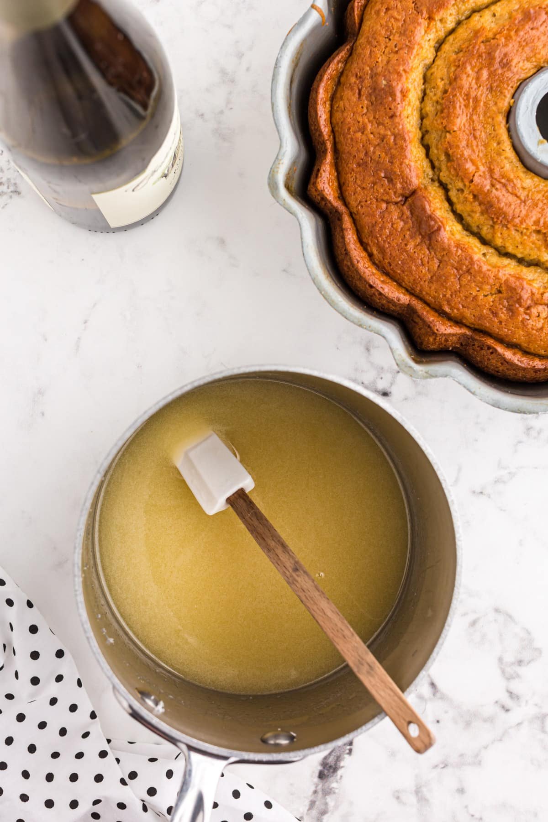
The real-world width of the butter glaze liquid is close to 16.2cm.
In real life, the spatula is about 18.2cm long.
The pot interior is approximately 17.2cm in width.
The camera sees the pot interior at a depth of 45.5cm.
A gripper closing on the white silicone spatula head needs an opening of about 2.8cm.
